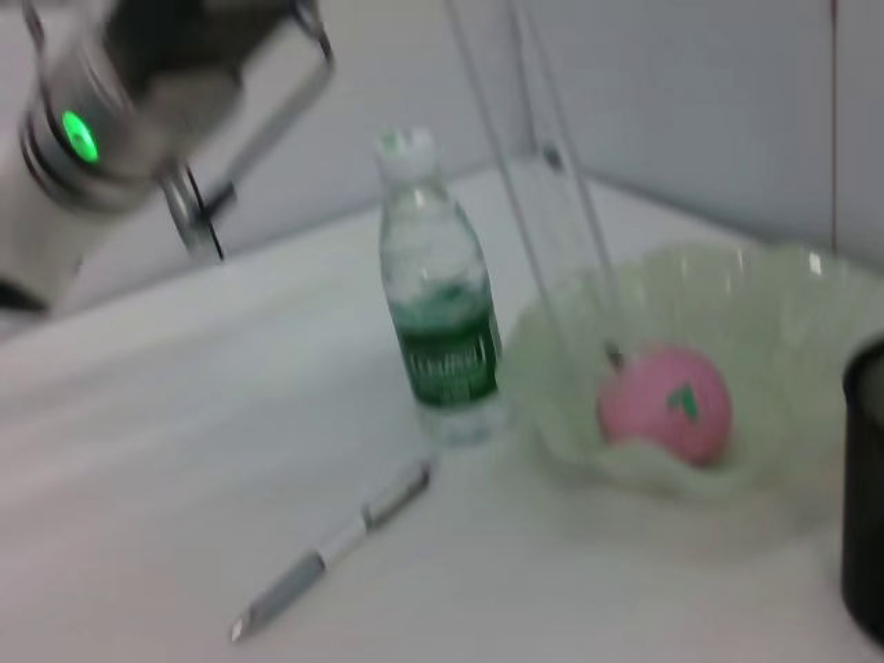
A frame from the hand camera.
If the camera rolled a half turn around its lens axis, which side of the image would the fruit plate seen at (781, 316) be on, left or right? Left.
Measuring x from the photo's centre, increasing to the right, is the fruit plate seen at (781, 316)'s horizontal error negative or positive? Positive.
